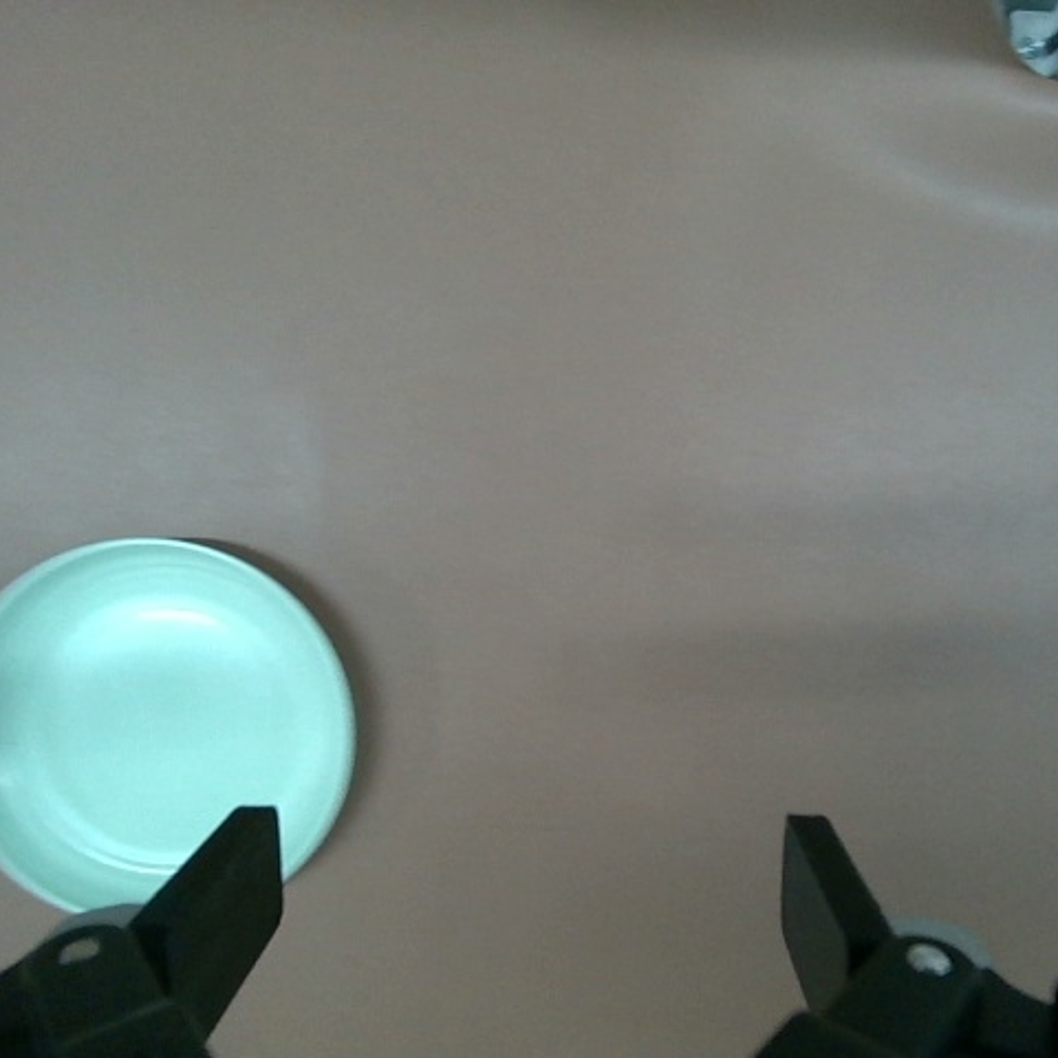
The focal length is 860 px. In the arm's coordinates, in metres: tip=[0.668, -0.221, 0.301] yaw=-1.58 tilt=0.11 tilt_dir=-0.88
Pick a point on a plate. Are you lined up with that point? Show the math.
Plate: at (148, 726)
Going straight down, the gripper lands at: (522, 644)
Gap right in the picture ~ -0.198 m
Gap up in the picture ~ -0.038 m
Picture right, in the arm's axes = (cos(yaw), sin(yaw)) = (cos(-1.58), sin(-1.58)) = (-0.009, -1.000)
Picture up, in the arm's axes = (-sin(yaw), cos(yaw)) = (1.000, -0.009)
Move = gap right * picture right + gap up * picture up = -0.198 * (-0.009, -1.000) + (-0.038) * (1.000, -0.009) = (-0.036, 0.198) m
Goal = tip + move = (0.668, -0.221) + (-0.036, 0.198) = (0.632, -0.023) m
Length of the move = sqrt((-0.036)**2 + 0.198**2) = 0.201 m
Lined up (within 0.02 m)? 0.201 >= 0.02, so no
